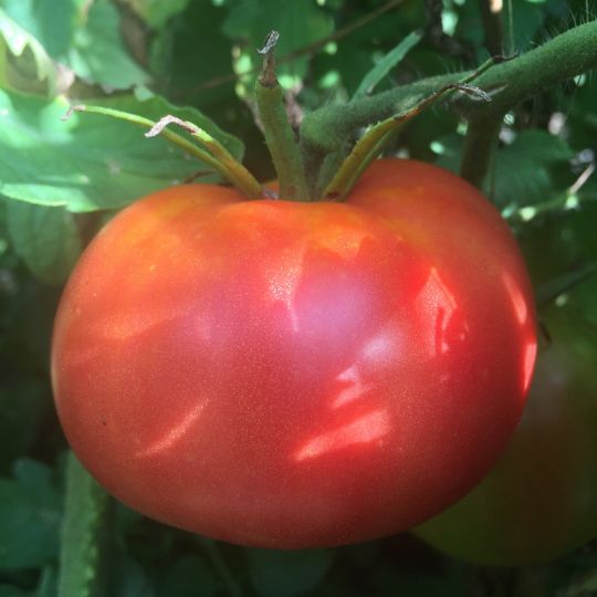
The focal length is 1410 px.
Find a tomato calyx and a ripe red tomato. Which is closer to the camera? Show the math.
Tomato calyx: at (285, 140), depth ≈ 28.5 cm
Ripe red tomato: at (297, 356), depth ≈ 25.8 cm
Comparison: 25.8 < 28.5
Closer: ripe red tomato
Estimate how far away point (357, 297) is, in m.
0.260
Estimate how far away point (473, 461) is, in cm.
27.7
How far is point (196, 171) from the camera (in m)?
0.315
